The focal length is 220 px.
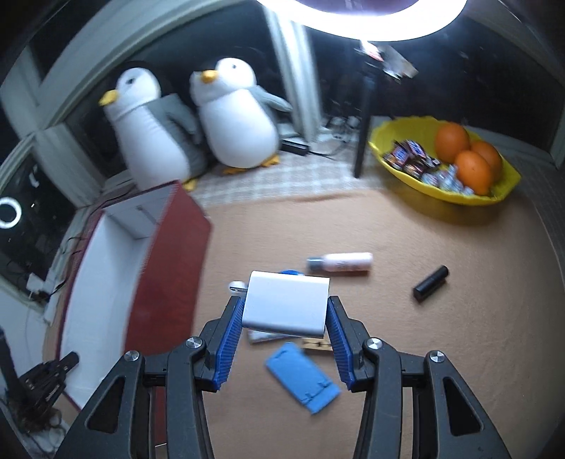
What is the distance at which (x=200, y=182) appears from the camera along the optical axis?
399mm

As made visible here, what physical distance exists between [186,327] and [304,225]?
0.200m

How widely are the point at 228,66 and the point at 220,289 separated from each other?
0.320 metres

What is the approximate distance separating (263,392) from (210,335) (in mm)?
159

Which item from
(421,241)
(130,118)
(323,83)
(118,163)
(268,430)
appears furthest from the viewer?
(118,163)

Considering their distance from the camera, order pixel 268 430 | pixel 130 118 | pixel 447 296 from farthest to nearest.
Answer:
pixel 130 118 > pixel 447 296 > pixel 268 430

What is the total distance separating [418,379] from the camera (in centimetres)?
6.0

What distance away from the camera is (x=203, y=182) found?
39.6 centimetres

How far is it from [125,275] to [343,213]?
0.377 m

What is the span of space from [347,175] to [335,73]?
0.199 meters

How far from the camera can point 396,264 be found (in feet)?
0.767

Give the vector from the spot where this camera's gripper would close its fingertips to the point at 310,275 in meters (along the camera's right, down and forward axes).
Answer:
(0.030, -0.001, 0.122)

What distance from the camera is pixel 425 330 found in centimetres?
18.7

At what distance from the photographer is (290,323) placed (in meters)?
0.108

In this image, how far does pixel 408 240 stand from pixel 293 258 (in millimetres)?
150

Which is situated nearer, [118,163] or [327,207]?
[327,207]

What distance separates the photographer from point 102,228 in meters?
0.273

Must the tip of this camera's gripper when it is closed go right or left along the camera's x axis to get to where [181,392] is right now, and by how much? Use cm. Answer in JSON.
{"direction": "left", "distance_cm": 3.3}

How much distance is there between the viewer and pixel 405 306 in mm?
206

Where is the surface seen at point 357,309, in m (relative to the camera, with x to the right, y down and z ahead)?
(0.079, 0.069, 0.218)

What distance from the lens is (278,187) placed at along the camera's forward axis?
13.41 inches

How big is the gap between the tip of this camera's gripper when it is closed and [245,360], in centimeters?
13.0

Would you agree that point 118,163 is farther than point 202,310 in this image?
Yes

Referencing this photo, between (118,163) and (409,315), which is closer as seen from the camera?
(409,315)

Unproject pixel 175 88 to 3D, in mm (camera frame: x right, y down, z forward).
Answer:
(-207, -301, 299)

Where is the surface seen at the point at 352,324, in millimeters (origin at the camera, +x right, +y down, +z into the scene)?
(31, 36, 91)

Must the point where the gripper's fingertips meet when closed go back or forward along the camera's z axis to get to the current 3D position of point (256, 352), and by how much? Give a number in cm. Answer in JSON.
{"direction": "forward", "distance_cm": 8.7}
